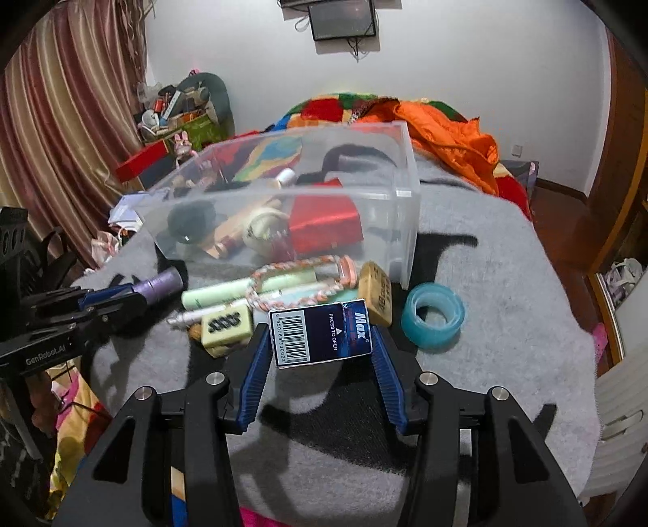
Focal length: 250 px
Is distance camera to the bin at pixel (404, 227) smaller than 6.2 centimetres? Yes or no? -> No
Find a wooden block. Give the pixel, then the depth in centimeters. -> (379, 298), 14.8 centimetres
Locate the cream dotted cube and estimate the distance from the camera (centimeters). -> (227, 324), 14.8 centimetres
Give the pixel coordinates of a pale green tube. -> (243, 290)
